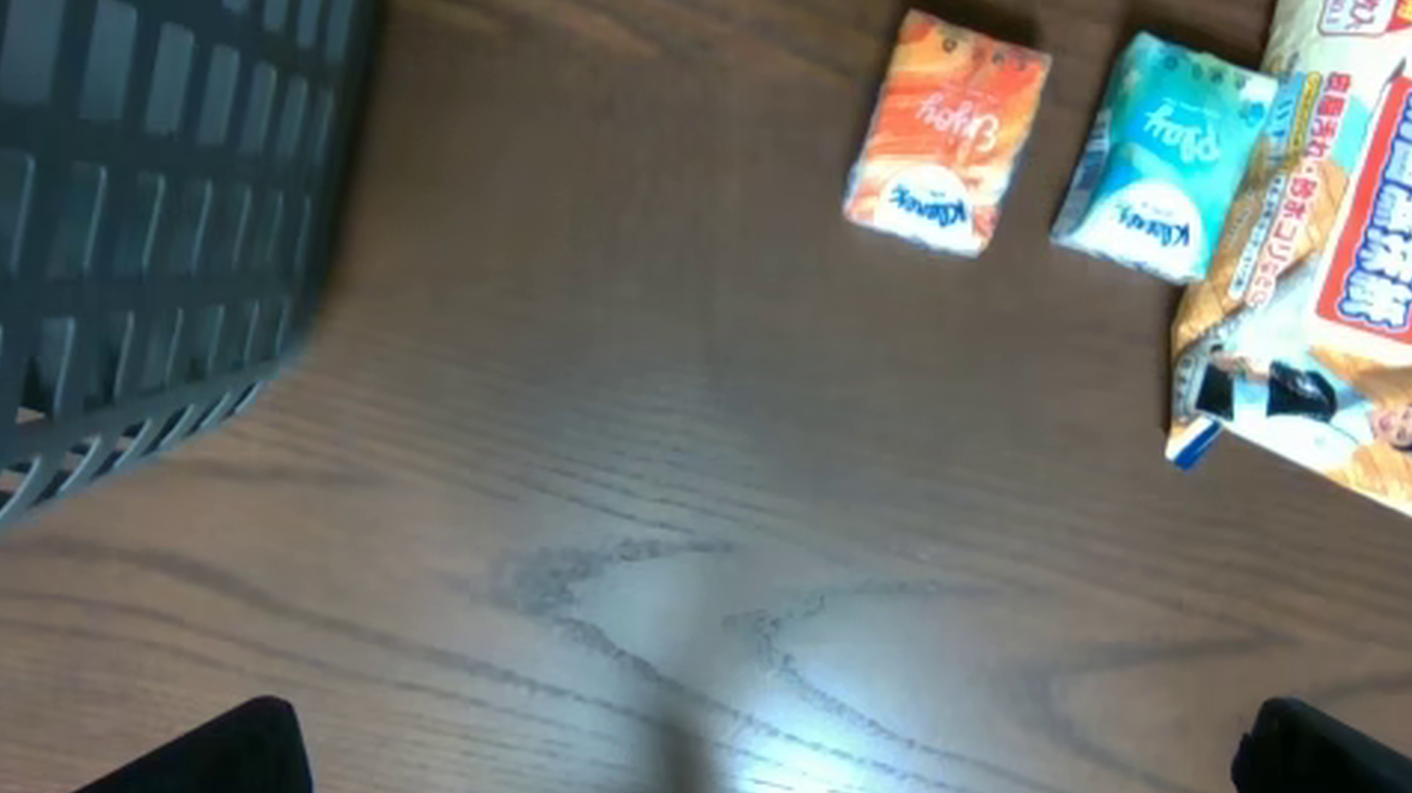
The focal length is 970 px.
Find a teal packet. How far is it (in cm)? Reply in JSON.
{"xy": [1187, 105], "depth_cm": 32.5}
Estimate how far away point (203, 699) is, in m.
0.408
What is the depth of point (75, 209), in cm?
20.4
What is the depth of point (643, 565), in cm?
39.0
